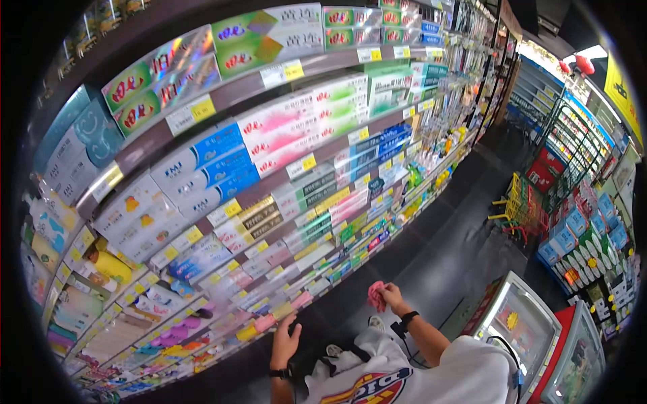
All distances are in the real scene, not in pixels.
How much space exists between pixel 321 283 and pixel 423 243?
1.174 m

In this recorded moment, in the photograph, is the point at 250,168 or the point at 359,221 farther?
the point at 359,221

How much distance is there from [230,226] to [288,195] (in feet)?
0.665

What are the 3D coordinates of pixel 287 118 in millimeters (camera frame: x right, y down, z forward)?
(-100, -192, 414)

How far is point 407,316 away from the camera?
580 millimetres

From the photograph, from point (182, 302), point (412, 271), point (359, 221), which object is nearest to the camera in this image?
point (182, 302)

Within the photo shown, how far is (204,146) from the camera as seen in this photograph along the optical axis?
32.4 centimetres

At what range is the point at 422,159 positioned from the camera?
1.459m

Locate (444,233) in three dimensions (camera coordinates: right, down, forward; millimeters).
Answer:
(1235, 298, 2068)

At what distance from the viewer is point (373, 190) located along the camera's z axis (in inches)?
39.89

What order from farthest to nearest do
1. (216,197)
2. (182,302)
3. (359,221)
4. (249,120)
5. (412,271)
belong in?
(412,271)
(359,221)
(182,302)
(216,197)
(249,120)

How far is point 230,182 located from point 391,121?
22.27 inches

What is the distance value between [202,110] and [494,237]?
2.617 metres

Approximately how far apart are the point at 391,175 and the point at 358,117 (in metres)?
0.541

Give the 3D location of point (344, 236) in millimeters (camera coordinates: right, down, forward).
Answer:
(61, 163, 1143)

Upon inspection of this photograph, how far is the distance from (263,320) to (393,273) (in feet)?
3.882

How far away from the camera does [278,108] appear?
15.27 inches

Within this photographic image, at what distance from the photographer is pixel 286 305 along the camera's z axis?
4.180ft

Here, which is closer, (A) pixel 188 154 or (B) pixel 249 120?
(A) pixel 188 154

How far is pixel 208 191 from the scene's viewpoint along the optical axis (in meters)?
0.386

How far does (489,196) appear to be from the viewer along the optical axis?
2.083 m

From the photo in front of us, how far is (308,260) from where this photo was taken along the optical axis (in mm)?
1030

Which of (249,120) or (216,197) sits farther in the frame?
(216,197)
